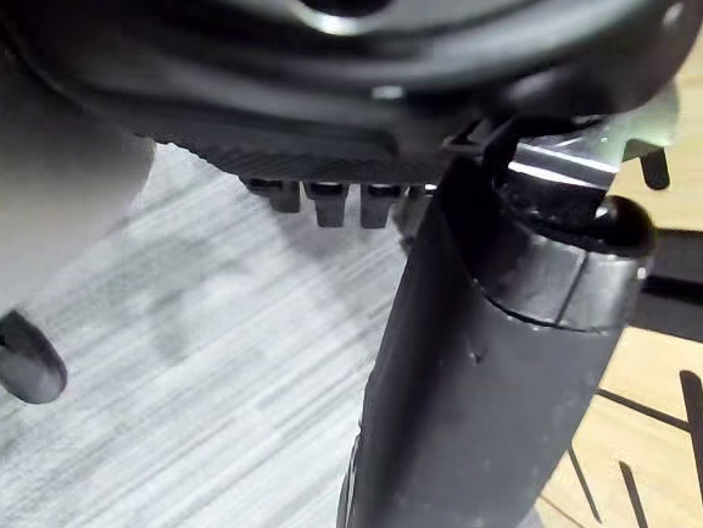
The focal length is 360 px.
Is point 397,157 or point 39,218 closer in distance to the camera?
point 397,157

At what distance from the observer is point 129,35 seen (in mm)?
43

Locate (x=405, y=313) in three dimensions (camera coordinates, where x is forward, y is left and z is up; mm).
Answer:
(62, -9, -9)

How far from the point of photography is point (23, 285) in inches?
4.69

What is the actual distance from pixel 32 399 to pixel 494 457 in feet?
2.283

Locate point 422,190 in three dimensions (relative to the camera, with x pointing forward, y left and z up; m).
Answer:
(0.118, -0.023, 0.023)

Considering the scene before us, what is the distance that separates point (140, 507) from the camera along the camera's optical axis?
2.020ft

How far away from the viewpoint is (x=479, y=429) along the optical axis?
5.4cm

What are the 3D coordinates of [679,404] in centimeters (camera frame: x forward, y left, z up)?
(30.3, -29.2, -12.4)

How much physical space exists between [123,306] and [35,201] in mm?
533

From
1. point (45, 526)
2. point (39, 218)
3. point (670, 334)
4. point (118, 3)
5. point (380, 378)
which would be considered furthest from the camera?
point (45, 526)

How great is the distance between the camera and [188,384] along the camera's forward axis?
607 millimetres

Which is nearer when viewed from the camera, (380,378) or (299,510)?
(380,378)

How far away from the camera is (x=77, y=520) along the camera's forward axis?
588 millimetres

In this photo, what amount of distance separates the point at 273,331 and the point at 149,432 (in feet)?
0.834

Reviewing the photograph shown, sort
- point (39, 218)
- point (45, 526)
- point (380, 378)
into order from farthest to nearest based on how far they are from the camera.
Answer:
point (45, 526), point (39, 218), point (380, 378)

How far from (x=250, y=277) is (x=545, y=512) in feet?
3.108

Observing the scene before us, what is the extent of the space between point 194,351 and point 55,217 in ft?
1.782

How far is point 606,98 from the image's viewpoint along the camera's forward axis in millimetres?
45

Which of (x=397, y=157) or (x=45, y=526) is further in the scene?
(x=45, y=526)

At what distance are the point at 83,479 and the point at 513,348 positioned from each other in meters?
0.772

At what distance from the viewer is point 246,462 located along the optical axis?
660mm

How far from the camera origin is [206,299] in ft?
1.946
